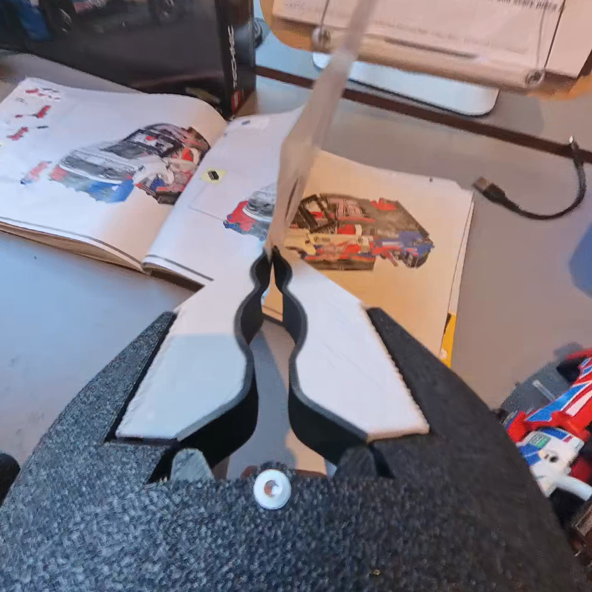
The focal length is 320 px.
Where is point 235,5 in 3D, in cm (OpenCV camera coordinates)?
(-5.4, -25.7, 27.1)

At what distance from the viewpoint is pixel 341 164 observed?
1.093 feet

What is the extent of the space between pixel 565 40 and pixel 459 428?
1.242ft

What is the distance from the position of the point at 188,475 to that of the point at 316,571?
0.025 m

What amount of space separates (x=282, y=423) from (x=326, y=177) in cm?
23.1

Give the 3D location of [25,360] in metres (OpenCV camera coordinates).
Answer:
(-0.214, 0.050, 0.244)

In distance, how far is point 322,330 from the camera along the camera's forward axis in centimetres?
9.1

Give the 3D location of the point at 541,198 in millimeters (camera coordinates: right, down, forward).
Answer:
(243, -99, 337)

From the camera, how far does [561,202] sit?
336 millimetres

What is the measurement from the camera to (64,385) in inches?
9.44

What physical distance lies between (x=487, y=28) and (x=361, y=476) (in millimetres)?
384

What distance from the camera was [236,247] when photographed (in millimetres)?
271

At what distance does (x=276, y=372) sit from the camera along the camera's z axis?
0.255m

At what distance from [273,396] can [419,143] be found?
0.308 m

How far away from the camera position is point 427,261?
299 millimetres

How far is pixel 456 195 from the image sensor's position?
0.323 metres

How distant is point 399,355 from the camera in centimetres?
8.4
